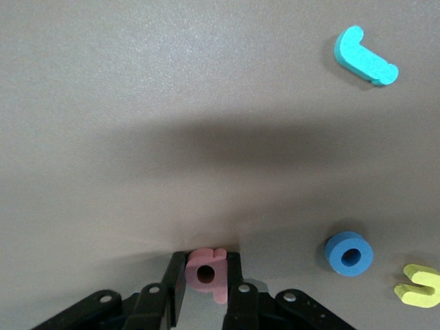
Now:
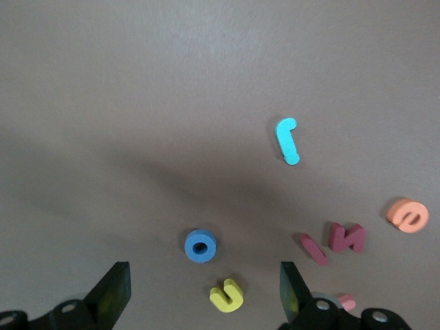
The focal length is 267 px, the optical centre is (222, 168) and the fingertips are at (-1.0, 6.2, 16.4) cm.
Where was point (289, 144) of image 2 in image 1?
[370, 61]
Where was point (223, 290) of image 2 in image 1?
[411, 283]
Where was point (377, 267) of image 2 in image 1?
out of view
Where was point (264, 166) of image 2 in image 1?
[355, 111]
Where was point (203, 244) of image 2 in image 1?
[352, 250]
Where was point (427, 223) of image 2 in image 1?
out of view
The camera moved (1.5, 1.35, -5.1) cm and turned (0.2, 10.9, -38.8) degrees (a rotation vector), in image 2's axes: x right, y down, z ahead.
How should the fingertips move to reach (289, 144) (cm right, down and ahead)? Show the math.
Match in image 1: (370, 61)
Lens distortion: small
With the camera's turn undone = (370, 61) rotated by (-0.2, -10.9, 38.8) degrees = (342, 162)
Shift in x = 342 − 289 = 53 px
Pixels from centre = 342 − 222 = 120 px
Depth = (focal length × move right − pixels from centre × move ahead) / shift = (267 × 1.5 − 120 × (-5.1)) / 53 = (400.5 − (-612)) / 53 = 1012.5 / 53 = 19.1 cm
Right of the camera = (x − centre x) × depth / focal length = (289 − 222) × 19.1 / 267 = 4.8 cm
Down from the camera = (y − centre y) × depth / focal length = (144 − 168) × 19.1 / 267 = -1.7 cm
Offset = (right, down, depth) − fingertips = (4.8, -1.7, 19.1) − (-1.0, 6.2, 16.4) = (5.8, -7.9, 2.7) cm
If I closed now, would that point be between the fingertips? no
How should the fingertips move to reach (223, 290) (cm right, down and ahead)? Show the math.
Match in image 1: (411, 283)
Lens distortion: small
With the camera's turn undone = (411, 283) rotated by (-0.2, -10.9, 38.8) degrees = (246, 346)
Shift in y = 346 − 290 = 56 px
Pixels from centre = 346 − 168 = 178 px
Depth = (focal length × move down − pixels from centre × move ahead) / shift = (267 × 1.35 − 178 × (-5.1)) / 56 = (360.45 − (-907.8)) / 56 = 1268.25 / 56 = 22.6 cm
Right of the camera = (x − centre x) × depth / focal length = (223 − 222) × 22.6 / 267 = 0.1 cm
Down from the camera = (y − centre y) × depth / focal length = (290 − 168) × 22.6 / 267 = 10.3 cm
Offset = (right, down, depth) − fingertips = (0.1, 10.3, 22.6) − (-1.0, 6.2, 16.4) = (1.1, 4.1, 6.2) cm
If I closed now, would that point be between the fingertips? no
